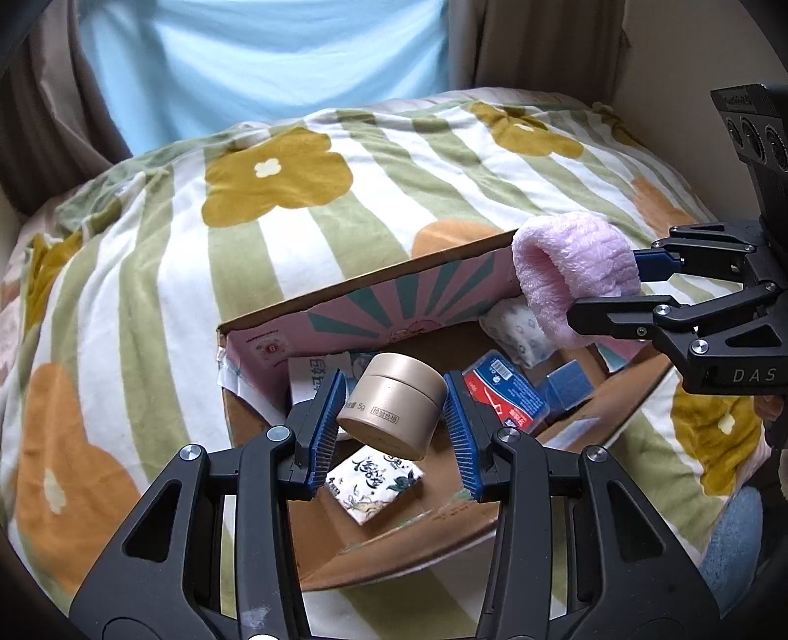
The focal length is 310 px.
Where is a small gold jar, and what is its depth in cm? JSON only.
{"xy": [392, 404], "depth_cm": 9.1}
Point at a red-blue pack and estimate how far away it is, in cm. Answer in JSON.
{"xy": [508, 394], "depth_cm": 22.7}
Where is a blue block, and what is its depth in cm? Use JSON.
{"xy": [569, 387], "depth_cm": 21.2}
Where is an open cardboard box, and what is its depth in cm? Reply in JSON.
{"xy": [276, 325], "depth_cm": 19.8}
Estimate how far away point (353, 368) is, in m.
0.233
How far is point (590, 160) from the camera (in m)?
0.507
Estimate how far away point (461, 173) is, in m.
0.475
